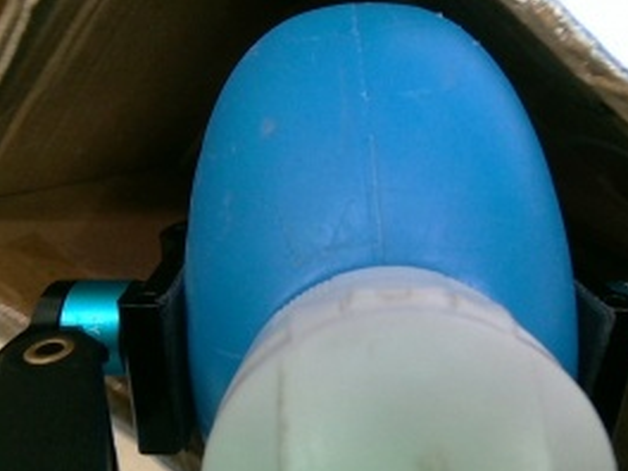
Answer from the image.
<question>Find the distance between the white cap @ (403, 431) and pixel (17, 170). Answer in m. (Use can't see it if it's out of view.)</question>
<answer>0.10 metres</answer>
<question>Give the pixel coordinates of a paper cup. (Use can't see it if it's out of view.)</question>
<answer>can't see it</answer>
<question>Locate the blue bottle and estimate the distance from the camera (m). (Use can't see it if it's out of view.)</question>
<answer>(379, 208), 0.08 metres</answer>
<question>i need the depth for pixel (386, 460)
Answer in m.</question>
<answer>0.05 metres</answer>
